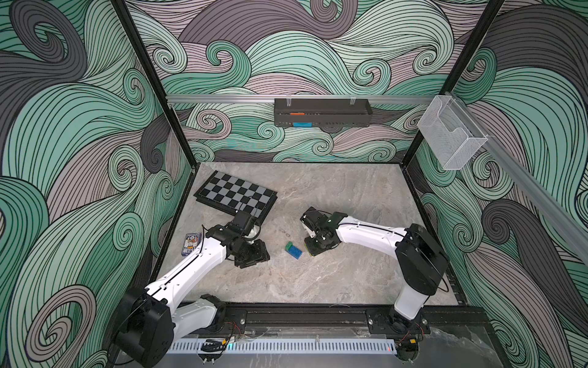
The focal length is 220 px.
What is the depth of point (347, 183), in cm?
114.9
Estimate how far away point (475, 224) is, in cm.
81.4
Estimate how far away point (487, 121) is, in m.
0.76
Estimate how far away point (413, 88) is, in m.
0.95
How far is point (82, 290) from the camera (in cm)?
60.3
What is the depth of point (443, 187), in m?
0.98
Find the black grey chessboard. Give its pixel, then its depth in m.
(241, 198), 1.033 m
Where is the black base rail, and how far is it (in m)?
(246, 320), 0.752 m
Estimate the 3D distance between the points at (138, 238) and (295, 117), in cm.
75.4
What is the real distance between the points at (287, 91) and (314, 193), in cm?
48.9
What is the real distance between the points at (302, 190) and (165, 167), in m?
0.65
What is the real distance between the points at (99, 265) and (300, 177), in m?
0.85
